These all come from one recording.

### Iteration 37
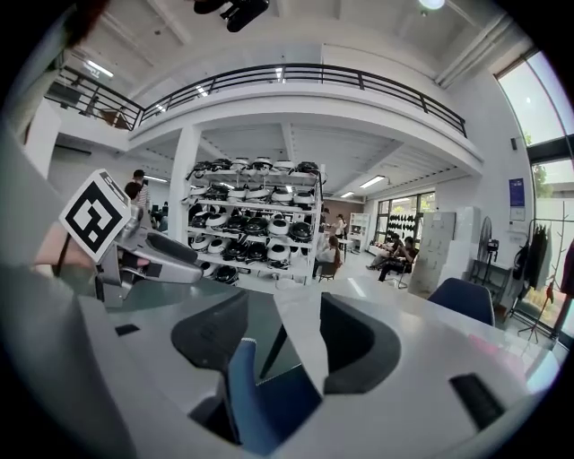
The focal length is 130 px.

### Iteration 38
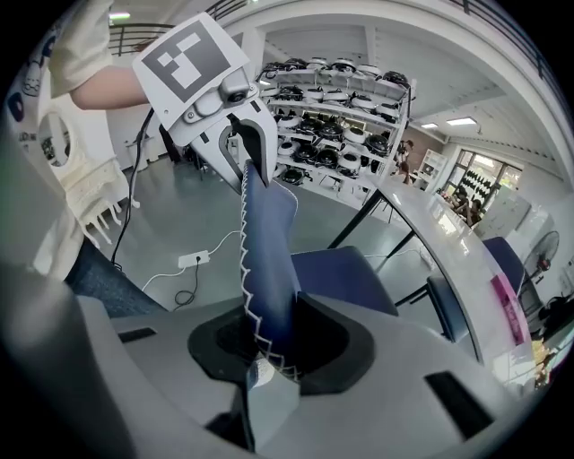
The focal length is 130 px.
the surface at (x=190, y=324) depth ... 0.62 m.
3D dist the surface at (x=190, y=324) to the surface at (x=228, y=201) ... 1.36 m.
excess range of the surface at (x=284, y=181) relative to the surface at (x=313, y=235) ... 0.89 m.
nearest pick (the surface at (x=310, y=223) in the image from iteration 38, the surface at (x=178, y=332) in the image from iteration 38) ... The surface at (x=178, y=332) in the image from iteration 38.
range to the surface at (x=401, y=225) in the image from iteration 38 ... 2.18 m.
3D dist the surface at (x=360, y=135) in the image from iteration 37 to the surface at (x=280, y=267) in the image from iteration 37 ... 2.71 m.
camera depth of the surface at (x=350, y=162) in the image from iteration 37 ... 3.23 m.
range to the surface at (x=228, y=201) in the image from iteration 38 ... 1.60 m.
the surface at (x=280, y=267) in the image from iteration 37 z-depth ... 1.74 m.
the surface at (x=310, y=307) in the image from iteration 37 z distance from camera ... 0.47 m.
